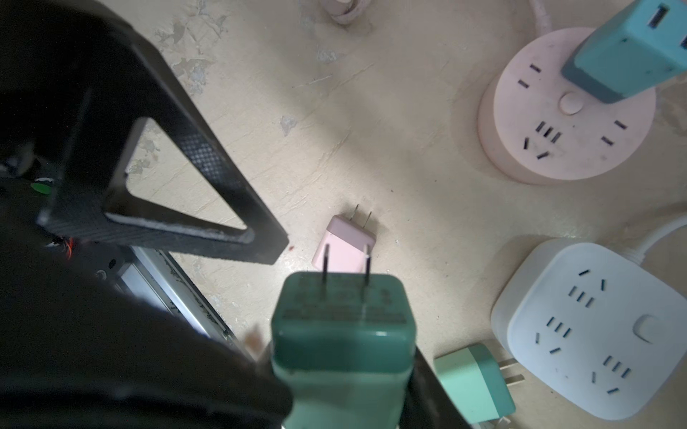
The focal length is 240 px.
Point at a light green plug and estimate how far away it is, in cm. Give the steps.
Position in the image: (342, 322)
Edges: (272, 350), (414, 350)
Size in the image = 414 - 272 = 142 px
Real size: about 3.8 cm
Distance = focal length * real size / size in the image = 240 * 3.8 / 142 = 6.4 cm
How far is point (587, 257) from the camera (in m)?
0.167
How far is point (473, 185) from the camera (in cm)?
20.6
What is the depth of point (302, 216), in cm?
23.0
